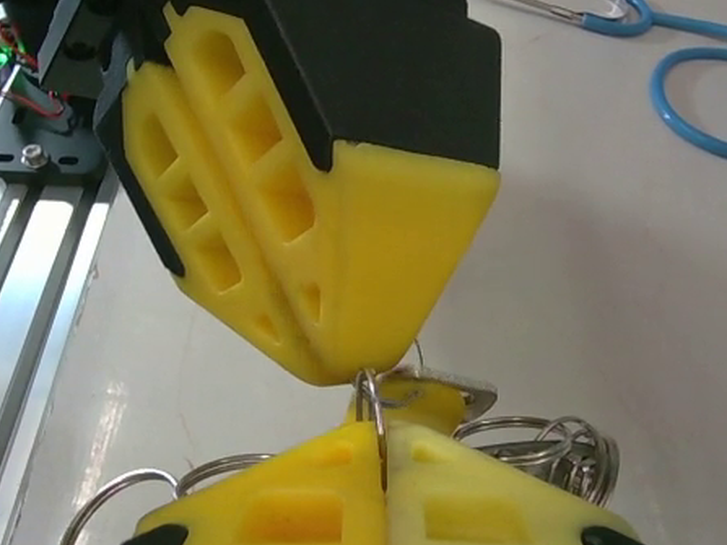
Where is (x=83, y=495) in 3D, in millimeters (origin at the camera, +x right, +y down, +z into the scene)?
(-112, 89, 263)

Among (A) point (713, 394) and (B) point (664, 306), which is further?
(B) point (664, 306)

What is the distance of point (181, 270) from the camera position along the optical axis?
11.7 cm

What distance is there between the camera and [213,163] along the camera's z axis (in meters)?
0.105

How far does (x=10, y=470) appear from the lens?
10.50 inches

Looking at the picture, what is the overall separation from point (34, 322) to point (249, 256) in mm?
244

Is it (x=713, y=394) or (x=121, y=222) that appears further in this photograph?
(x=121, y=222)

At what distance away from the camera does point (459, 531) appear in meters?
0.074

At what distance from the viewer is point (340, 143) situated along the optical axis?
0.285 ft

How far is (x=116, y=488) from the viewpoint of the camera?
26.5 centimetres

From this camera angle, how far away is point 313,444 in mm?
84

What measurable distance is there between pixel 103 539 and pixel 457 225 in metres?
0.221

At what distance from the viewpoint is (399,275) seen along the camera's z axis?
10.0cm

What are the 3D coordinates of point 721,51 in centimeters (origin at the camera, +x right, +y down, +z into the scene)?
(26.7, -16.4, 45.7)

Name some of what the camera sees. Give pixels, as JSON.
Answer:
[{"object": "yellow scrap", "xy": [425, 394]}]

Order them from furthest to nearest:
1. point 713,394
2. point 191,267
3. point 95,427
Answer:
point 713,394
point 95,427
point 191,267

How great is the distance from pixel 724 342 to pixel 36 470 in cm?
32.4

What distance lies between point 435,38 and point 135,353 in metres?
0.236
